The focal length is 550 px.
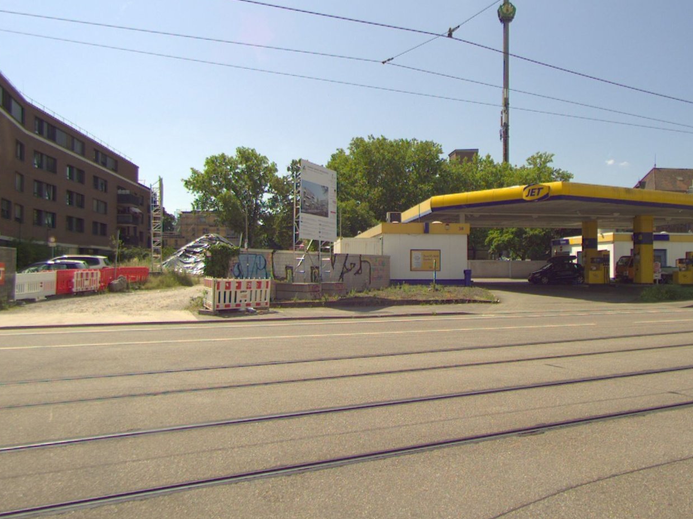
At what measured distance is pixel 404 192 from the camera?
70.7 metres

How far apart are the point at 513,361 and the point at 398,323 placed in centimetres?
574

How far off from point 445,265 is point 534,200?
636 cm

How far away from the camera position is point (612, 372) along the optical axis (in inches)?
305

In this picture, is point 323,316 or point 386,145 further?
point 386,145

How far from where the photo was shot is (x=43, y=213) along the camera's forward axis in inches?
2371

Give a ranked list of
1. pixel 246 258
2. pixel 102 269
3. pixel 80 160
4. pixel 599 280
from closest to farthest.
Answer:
pixel 246 258, pixel 102 269, pixel 599 280, pixel 80 160

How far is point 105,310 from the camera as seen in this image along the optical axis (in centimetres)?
1688

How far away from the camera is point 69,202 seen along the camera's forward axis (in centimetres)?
6574

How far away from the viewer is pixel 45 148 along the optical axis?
195ft

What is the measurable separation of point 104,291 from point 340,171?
2047 inches

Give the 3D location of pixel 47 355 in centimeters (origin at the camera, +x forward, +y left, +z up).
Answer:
(883, 477, -146)

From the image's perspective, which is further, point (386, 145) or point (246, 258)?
point (386, 145)

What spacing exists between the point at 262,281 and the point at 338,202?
1620 inches

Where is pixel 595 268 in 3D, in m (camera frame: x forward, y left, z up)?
(36.68, -16.76, -0.61)

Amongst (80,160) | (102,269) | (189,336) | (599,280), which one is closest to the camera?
(189,336)

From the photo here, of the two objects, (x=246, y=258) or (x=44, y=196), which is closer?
(x=246, y=258)

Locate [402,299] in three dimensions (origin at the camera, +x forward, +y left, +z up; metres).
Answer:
(21.80, -2.24, -1.53)

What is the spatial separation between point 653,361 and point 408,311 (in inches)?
409

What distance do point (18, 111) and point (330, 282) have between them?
46.9m

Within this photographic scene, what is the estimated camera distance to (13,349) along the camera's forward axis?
932cm

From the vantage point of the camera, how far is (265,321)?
1493 cm

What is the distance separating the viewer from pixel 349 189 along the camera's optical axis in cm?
7044
